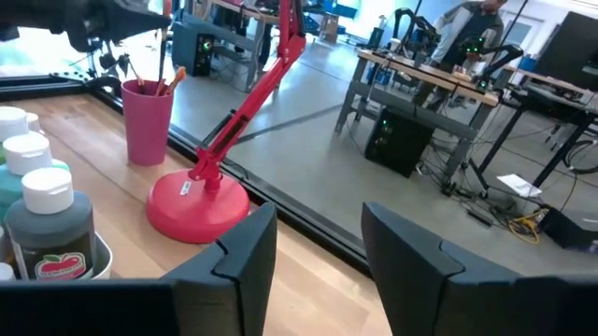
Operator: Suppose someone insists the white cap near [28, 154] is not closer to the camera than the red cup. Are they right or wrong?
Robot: wrong
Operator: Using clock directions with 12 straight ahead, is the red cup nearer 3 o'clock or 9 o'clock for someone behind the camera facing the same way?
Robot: 9 o'clock
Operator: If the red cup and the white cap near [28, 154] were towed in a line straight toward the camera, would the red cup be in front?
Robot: no
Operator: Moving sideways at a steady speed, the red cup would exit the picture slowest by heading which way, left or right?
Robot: right
